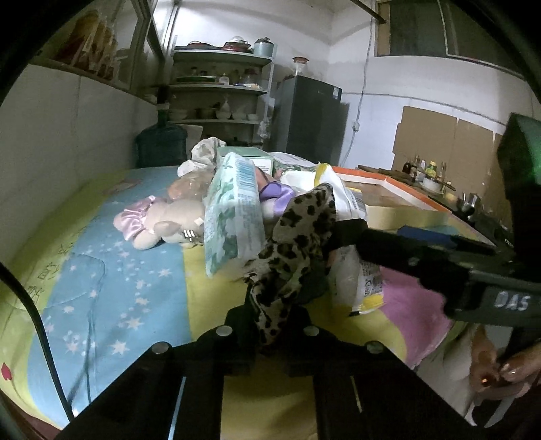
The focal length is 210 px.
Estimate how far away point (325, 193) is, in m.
0.108
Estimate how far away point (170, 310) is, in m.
0.115
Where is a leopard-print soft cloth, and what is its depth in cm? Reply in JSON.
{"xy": [299, 236], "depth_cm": 9.5}
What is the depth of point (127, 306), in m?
0.109
